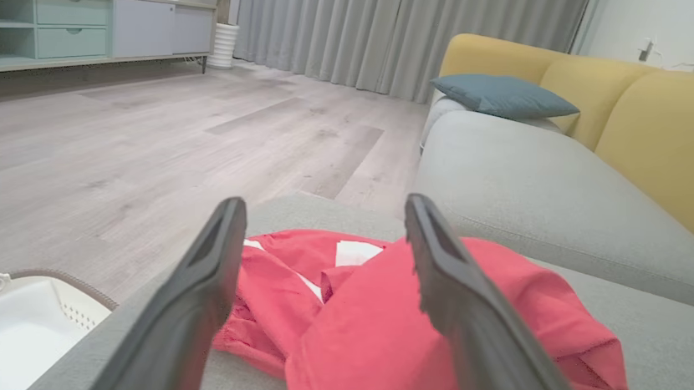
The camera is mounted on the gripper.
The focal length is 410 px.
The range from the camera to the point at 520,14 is 3.42 m.
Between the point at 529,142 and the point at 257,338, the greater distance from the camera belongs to the point at 529,142.
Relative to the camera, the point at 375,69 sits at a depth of 3.81 m.
